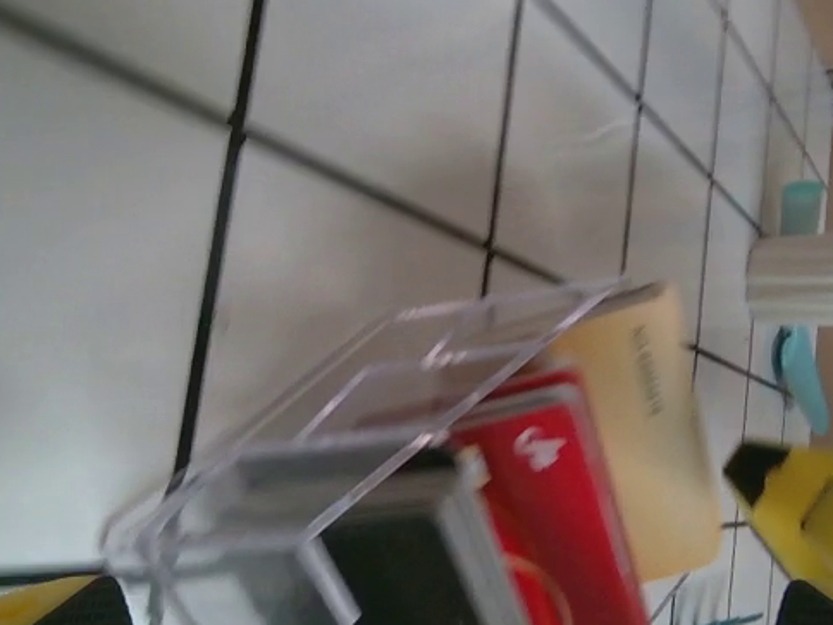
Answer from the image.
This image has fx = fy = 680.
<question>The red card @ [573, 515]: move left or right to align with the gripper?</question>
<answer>left</answer>
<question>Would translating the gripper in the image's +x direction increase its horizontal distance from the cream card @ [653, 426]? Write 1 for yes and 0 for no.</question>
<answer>0</answer>
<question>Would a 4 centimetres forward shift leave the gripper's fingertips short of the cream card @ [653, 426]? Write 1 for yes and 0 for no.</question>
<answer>1</answer>
